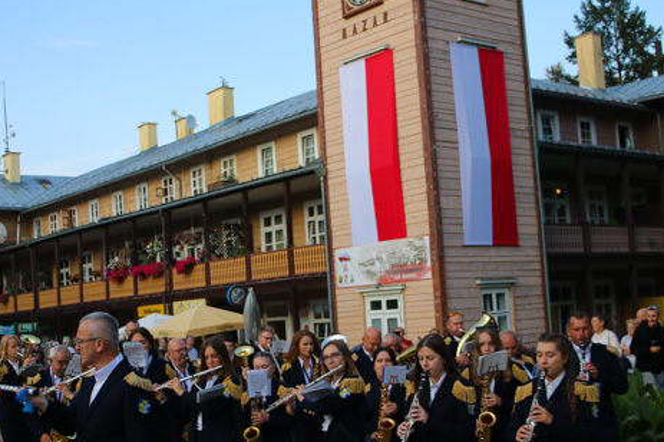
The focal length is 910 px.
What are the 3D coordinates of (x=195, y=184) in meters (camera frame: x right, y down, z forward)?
(-5.59, -1.49, 37.09)

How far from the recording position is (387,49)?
24.8 metres

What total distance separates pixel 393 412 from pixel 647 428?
226 inches

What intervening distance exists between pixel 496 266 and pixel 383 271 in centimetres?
307

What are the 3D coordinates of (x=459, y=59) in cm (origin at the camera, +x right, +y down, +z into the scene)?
(340, -431, 2480)

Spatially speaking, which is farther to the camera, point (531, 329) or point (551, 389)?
point (531, 329)

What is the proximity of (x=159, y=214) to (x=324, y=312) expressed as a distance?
8.20 m

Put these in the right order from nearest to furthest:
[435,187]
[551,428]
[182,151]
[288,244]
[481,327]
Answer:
[551,428] < [481,327] < [435,187] < [288,244] < [182,151]

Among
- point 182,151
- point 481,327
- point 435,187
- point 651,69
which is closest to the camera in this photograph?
point 481,327

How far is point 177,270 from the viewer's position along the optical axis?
106ft

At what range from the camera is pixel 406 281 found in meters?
24.1

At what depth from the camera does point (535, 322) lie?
25540 millimetres

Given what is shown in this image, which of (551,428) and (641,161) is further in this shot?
(641,161)

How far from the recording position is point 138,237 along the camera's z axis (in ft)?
126

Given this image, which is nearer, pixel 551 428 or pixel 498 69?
pixel 551 428

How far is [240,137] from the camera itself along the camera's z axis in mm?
33609

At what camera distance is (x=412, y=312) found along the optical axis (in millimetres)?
23857

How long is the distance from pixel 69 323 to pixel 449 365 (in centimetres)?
4143

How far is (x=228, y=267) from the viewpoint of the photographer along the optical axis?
30192mm

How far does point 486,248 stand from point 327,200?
4790 millimetres

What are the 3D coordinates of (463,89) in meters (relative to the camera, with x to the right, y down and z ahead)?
(3.53, -3.51, 24.82)

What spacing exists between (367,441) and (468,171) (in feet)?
58.3

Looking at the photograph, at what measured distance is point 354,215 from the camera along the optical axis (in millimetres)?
25444
